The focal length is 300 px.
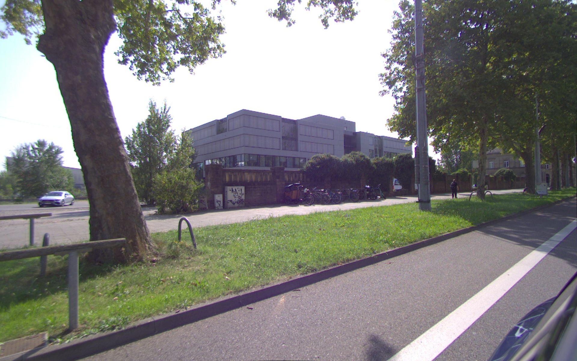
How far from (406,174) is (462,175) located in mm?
14988

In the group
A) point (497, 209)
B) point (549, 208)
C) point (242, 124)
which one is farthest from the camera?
point (242, 124)

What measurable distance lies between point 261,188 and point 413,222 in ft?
36.6

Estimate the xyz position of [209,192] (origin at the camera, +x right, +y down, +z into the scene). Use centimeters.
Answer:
(-400, 79, 1581)

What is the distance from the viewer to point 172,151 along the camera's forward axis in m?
28.0

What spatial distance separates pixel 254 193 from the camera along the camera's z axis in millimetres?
18378

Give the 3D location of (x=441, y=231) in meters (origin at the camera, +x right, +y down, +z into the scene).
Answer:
(4.05, 1.35, 7.73)

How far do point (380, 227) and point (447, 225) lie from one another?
198 centimetres

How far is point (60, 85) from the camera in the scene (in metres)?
4.86

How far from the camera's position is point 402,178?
3206cm

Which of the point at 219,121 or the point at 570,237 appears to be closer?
the point at 570,237

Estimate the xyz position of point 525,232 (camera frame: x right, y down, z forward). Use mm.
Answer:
(6771, 1483, 8386)

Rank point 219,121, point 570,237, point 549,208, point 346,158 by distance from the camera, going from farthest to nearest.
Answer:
1. point 219,121
2. point 346,158
3. point 549,208
4. point 570,237

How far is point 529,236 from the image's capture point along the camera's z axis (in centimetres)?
772

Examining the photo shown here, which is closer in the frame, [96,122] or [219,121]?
[96,122]

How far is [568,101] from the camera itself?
2291 cm

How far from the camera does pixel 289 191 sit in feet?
62.7

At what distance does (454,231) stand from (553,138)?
42.4 m

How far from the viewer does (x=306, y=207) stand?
15.9m

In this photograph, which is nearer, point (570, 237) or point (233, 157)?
point (570, 237)

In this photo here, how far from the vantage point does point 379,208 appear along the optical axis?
44.1 feet

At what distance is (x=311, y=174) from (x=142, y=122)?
1623 centimetres

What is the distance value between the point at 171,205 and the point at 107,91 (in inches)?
443
